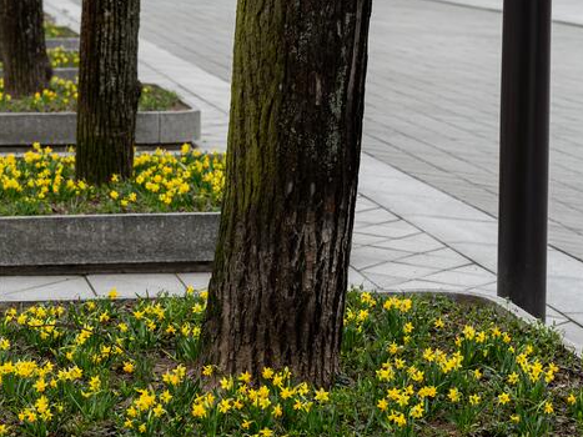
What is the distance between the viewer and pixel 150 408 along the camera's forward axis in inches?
183

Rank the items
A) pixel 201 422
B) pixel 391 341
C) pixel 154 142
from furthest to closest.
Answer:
pixel 154 142 > pixel 391 341 > pixel 201 422

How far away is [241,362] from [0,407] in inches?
32.1

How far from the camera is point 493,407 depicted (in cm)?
491

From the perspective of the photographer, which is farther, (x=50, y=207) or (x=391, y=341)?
(x=50, y=207)

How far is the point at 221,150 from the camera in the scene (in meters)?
11.2

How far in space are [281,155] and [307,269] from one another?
15.6 inches

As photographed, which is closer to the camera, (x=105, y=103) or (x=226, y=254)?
(x=226, y=254)

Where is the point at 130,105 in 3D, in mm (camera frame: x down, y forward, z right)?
(-660, 8781, -940)

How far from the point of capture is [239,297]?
502cm

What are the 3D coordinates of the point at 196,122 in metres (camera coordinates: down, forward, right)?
(-0.73, 11.56, -0.73)

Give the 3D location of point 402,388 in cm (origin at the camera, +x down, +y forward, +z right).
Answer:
(56, 498, 37)

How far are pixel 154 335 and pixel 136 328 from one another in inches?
3.0

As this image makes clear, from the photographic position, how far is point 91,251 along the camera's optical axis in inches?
301

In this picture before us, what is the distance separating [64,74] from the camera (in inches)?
548

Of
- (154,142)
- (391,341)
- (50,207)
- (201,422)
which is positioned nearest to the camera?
(201,422)

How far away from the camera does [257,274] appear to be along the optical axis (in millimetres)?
4967

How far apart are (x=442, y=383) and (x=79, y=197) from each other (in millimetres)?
3637

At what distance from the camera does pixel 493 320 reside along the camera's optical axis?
5.94m

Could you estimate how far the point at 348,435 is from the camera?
14.8ft

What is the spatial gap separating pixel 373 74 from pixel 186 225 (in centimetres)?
960

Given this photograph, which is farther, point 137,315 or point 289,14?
point 137,315

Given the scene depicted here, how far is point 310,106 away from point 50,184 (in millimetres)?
3734
